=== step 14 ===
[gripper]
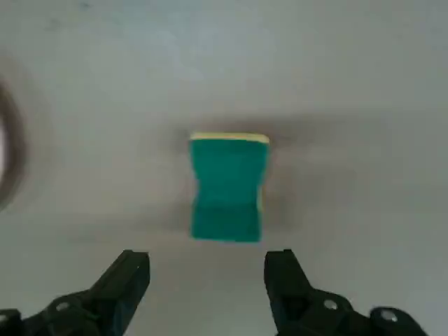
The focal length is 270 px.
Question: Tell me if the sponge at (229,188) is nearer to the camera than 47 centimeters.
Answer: Yep.

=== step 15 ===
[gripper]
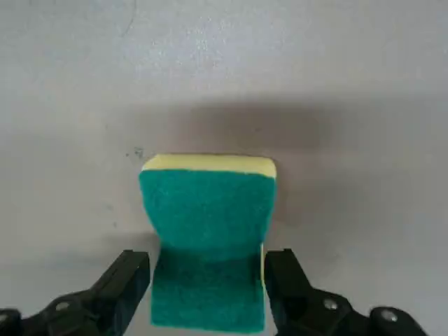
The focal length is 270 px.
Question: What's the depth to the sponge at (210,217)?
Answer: 14.0 centimeters.

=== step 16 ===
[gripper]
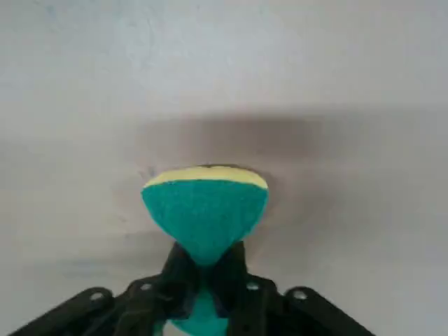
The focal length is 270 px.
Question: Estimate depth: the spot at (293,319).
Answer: 9.5 centimeters.

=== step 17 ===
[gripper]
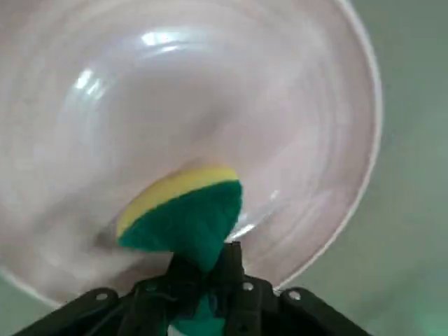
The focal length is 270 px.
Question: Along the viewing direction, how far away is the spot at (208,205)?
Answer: 14.0 centimeters.

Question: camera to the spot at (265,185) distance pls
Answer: 16.9 centimeters.

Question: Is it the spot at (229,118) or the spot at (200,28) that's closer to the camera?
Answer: The spot at (200,28).

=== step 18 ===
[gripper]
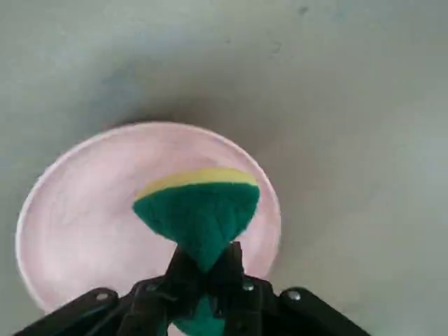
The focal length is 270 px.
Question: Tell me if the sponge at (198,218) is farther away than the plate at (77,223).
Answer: Nope.

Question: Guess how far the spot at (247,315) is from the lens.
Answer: 8.6 centimeters.

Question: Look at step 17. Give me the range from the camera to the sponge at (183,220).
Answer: 13.7 centimeters.

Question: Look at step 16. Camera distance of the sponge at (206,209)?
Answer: 13.3 centimeters.

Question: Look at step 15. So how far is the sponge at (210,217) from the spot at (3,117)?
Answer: 13.7 centimeters.

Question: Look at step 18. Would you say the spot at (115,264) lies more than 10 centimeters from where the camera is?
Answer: Yep.

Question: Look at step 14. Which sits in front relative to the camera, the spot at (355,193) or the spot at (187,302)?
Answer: The spot at (355,193).

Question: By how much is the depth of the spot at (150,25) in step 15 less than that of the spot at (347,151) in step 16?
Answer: 2.9 centimeters.

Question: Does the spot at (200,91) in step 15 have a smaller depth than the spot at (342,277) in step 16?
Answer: Yep.

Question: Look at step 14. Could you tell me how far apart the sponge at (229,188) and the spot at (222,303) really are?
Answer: 15.4 centimeters.

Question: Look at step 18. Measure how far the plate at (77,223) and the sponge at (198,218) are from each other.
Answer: 12.8 centimeters.

